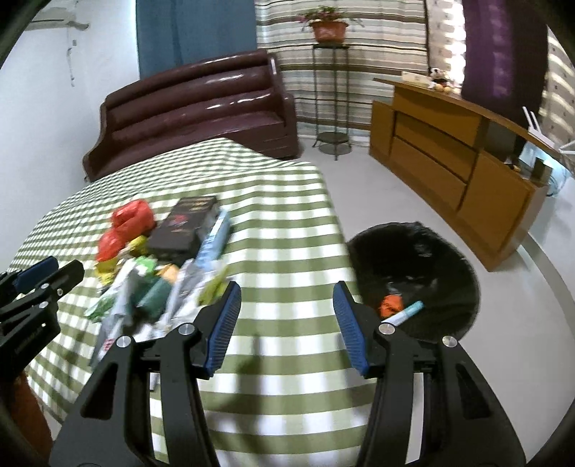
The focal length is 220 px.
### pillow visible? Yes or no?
no

### Locate an orange scrap with one point. Write 'N/A' for anything that's not in the picture.
column 391, row 304

### what is distance of the black-lined bin to the camera
Report lengths in metres. Write 'N/A' for anything that's not in the picture.
0.346

### Is a tube visible? Yes or no?
yes

